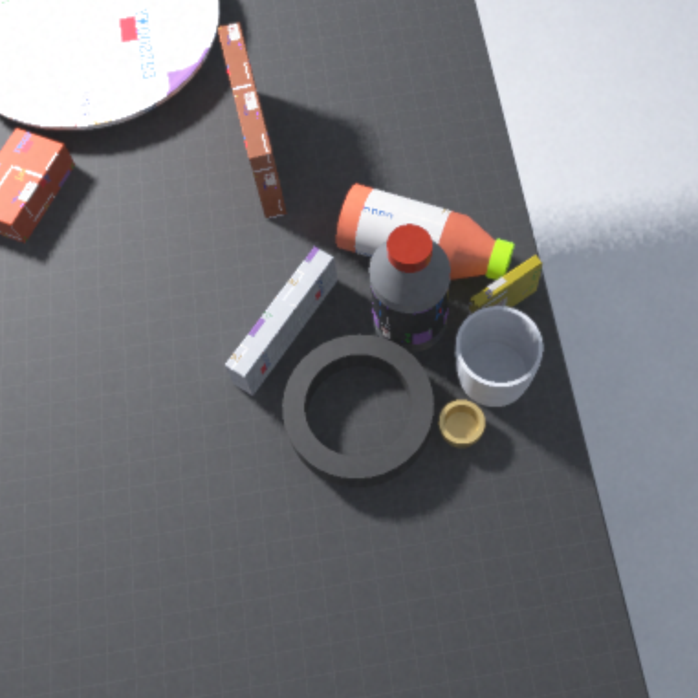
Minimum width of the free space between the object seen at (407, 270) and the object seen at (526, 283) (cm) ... 1.6 cm
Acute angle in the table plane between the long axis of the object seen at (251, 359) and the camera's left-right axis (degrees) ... 57°
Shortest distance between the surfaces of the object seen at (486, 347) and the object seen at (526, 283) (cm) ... 0.5 cm
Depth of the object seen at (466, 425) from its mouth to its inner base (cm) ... 1.3 cm
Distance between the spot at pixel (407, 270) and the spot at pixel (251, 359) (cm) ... 13.5 cm
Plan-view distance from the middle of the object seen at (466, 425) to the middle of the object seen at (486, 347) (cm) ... 5.0 cm
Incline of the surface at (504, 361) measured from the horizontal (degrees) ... 0°
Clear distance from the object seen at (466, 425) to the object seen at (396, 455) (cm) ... 0.5 cm
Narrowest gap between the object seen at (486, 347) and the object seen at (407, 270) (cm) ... 1.8 cm
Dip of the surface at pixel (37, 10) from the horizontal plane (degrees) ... 0°
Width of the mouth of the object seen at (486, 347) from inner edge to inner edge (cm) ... 5.5 cm
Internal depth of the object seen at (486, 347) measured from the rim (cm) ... 5.0 cm
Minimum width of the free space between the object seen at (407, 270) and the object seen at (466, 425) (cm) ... 5.1 cm
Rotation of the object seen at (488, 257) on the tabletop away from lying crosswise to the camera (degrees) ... 20°
